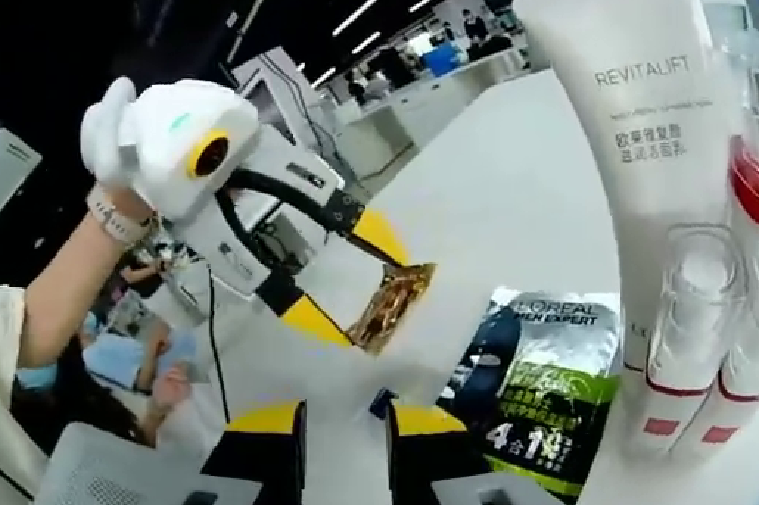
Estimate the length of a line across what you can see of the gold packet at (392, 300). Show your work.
Real size ≈ 6.0 cm
Edges: (364, 348), (413, 265)
Size in the image = √((413 - 364)² + (348 - 265)²) = 96 px
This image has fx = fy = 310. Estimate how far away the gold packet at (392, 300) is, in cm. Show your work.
Distance = focal length × real size / size in the image = 310 × 6.0 / 96 = 19.4 cm
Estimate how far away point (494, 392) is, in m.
0.17
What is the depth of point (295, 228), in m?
1.99
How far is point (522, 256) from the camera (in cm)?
25.0
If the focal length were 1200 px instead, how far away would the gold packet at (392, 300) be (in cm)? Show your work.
Distance = focal length × real size / size in the image = 1200 × 6.0 / 96 = 75.0 cm
